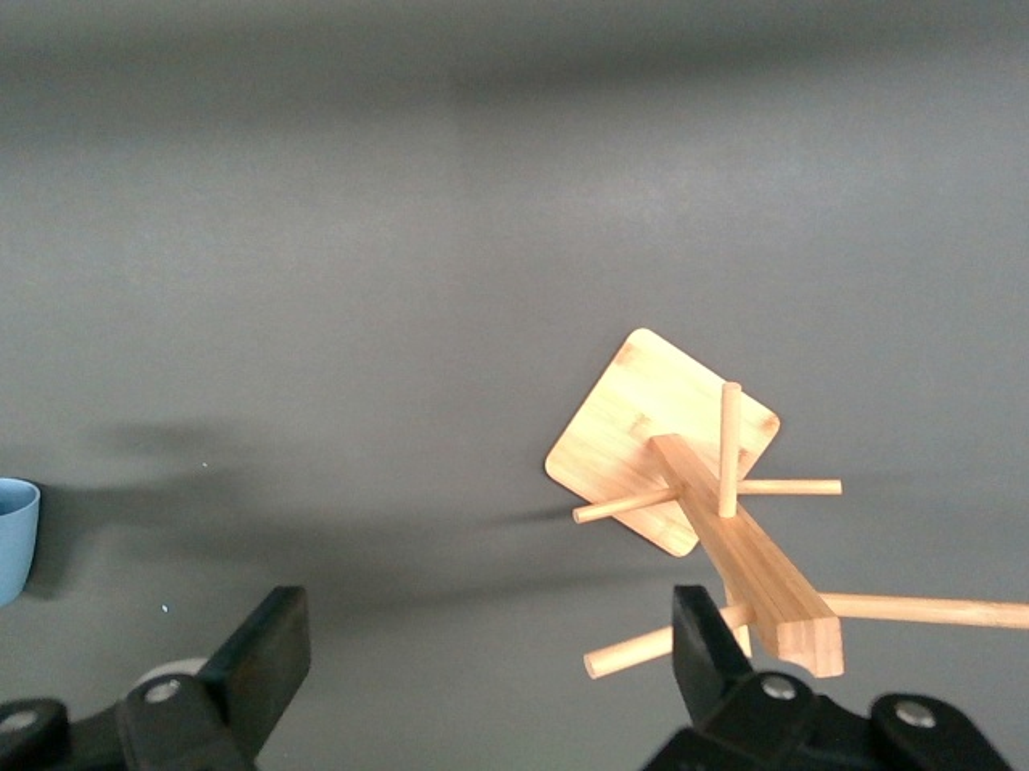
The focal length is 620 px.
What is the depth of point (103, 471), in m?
0.602
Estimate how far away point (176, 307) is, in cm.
57.8
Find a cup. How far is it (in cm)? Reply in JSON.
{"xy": [20, 497], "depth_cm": 59.6}
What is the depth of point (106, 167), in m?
0.565
